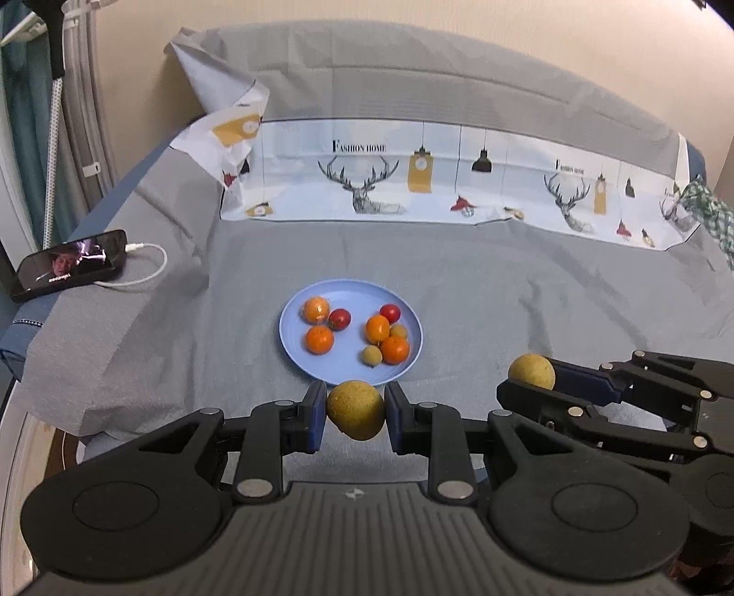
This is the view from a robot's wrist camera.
| camera range gap the point at (138, 55) over the point at (118, 410) | 375 mm |
| the point at (139, 341) camera range | 294 mm |
| the point at (423, 308) camera distance | 540 mm |
| the point at (636, 178) depth from viewpoint | 811 mm |
| the point at (392, 240) range from camera | 664 mm |
| depth at the point at (594, 216) | 847 mm |
| measured distance the point at (138, 55) to the point at (636, 178) | 1612 mm |
